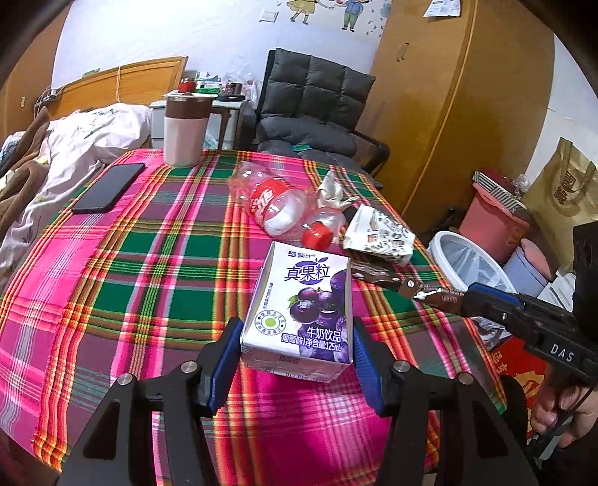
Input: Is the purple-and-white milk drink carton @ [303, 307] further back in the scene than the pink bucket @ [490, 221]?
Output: no
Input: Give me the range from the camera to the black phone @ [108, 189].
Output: Approximately 25.0 cm.
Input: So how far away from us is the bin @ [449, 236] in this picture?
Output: Close to 40.1 cm.
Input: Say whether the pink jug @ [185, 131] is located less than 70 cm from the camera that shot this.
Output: yes
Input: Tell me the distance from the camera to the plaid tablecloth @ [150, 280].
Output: Roughly 17.3 cm from the viewpoint.
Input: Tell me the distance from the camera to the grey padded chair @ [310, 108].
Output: About 76.8 cm from the camera.
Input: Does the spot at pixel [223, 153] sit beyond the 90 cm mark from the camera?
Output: no
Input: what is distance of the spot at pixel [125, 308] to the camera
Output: The spot at pixel [125, 308] sits about 14.7 cm away.
